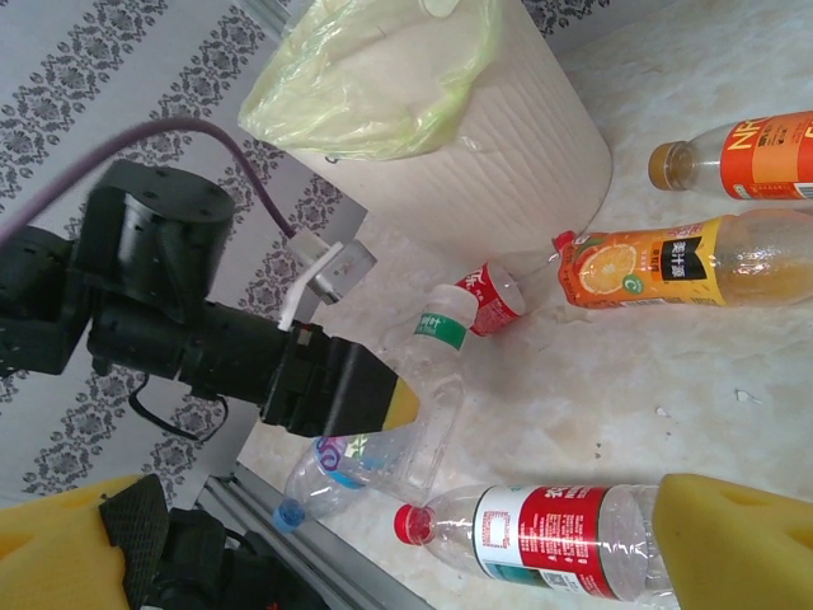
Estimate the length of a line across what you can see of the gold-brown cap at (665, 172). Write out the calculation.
Actual size ≈ 3.8 cm
Edges: (665, 144), (666, 190)
Size in pixels = √((666 − 665)² + (190 − 144)²) = 46 px
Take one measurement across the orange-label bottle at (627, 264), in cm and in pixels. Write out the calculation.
Actual size ≈ 11.4 cm
Edges: (560, 266), (712, 262)
Size in pixels = √((712 − 560)² + (266 − 262)²) = 152 px
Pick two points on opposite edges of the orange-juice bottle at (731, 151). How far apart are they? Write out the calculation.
Actual size ≈ 5.2 cm
Edges: (731, 125), (731, 197)
Size in pixels = 197 − 125 = 72 px
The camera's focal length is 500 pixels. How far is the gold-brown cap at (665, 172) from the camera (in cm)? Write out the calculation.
Depth = focal length × actual size / size in pixels = 500 × 3.8 / 46 = 41.3 cm
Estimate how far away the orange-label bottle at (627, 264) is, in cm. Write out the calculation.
Depth = focal length × actual size / size in pixels = 500 × 11.4 / 152 = 37.5 cm
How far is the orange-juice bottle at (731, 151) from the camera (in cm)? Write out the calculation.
Depth = focal length × actual size / size in pixels = 500 × 5.2 / 72 = 36.1 cm
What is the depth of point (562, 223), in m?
0.481
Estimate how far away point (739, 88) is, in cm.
45.1
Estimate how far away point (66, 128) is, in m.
0.696
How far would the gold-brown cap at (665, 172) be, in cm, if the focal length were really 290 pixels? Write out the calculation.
Depth = focal length × actual size / size in pixels = 290 × 3.8 / 46 = 24.0 cm
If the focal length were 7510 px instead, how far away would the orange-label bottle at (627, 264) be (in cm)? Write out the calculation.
Depth = focal length × actual size / size in pixels = 7510 × 11.4 / 152 = 563.2 cm
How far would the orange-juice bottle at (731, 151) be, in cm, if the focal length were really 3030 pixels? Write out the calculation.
Depth = focal length × actual size / size in pixels = 3030 × 5.2 / 72 = 218.8 cm
